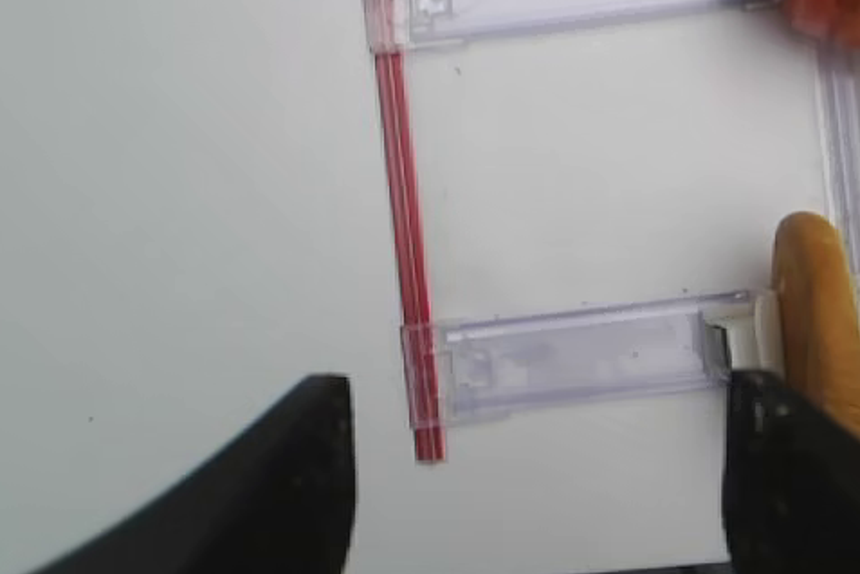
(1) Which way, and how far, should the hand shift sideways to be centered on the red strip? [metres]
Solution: left: 0.040 m
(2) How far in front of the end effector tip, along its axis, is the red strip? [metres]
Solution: about 0.185 m
